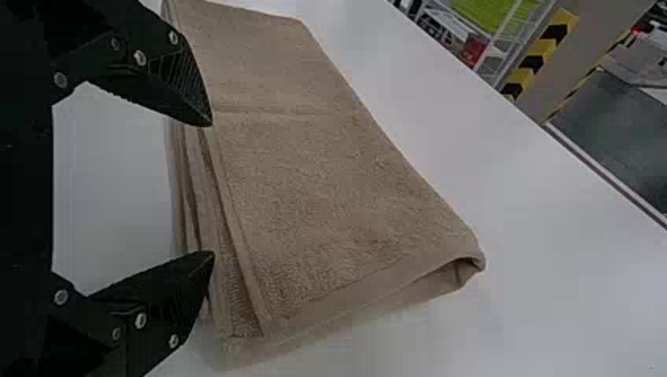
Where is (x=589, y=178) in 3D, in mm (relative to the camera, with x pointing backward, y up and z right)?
(-460, 12, 341)

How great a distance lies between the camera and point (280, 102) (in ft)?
1.061

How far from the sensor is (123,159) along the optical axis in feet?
0.784

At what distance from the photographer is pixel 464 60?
1.747m

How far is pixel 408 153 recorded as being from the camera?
35.7cm

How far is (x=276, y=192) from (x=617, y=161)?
366.0 cm

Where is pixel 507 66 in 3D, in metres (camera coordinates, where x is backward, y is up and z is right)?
(-1.713, 0.609, 0.852)

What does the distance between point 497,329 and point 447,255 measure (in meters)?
0.071

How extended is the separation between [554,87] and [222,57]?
2.691 metres

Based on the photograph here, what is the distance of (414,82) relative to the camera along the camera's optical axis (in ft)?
1.615

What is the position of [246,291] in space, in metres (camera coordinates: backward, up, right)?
(-0.197, -0.060, -0.053)

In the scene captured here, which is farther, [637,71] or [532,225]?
[637,71]

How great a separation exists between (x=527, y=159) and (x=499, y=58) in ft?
4.865

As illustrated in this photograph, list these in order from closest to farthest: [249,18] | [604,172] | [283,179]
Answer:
[283,179], [249,18], [604,172]

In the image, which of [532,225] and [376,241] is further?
[532,225]

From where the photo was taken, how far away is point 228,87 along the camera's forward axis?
1.035 feet

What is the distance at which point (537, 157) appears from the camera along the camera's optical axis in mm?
451

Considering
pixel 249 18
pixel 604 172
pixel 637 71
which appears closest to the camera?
pixel 249 18

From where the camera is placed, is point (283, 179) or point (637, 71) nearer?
point (283, 179)

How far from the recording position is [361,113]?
35.0 centimetres

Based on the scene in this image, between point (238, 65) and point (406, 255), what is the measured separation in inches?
10.11

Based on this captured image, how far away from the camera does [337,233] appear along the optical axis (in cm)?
23.4
